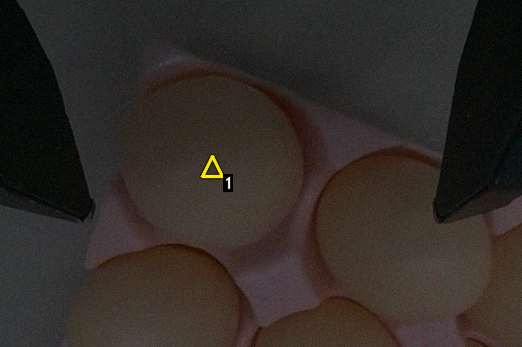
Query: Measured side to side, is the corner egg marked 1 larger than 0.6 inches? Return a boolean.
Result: true
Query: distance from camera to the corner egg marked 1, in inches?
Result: 4.0 inches
